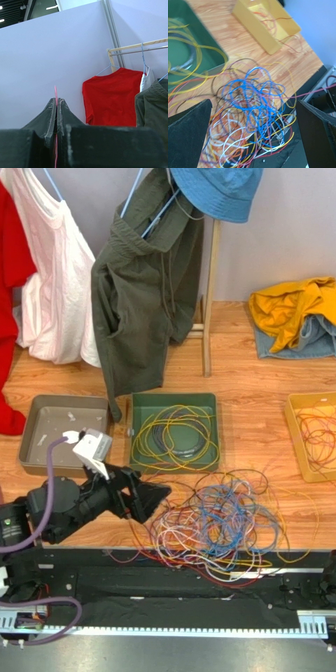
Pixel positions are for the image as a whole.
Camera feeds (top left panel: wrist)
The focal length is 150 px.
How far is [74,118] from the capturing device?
3.58 inches

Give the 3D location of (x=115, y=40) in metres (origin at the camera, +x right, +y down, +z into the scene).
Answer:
(0.216, -0.308, 1.112)

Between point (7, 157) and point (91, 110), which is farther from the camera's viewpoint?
point (91, 110)

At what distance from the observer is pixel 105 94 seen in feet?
3.518

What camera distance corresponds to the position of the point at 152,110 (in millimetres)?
653

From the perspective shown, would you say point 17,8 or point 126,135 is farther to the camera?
point 17,8

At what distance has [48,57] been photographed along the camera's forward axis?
939mm

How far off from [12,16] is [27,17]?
0.457m

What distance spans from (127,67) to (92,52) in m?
0.283

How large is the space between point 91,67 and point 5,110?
0.642 m

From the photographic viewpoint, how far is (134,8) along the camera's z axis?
916 millimetres

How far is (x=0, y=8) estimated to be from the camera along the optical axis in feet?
10.252

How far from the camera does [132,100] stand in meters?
1.041

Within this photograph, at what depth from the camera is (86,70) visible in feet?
3.493

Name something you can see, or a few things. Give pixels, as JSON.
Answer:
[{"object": "pink strand", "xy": [56, 93]}]

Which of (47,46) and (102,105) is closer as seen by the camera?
(47,46)

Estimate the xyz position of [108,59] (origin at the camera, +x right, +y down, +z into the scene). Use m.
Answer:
(0.165, -0.175, 1.126)

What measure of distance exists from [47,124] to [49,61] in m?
0.904
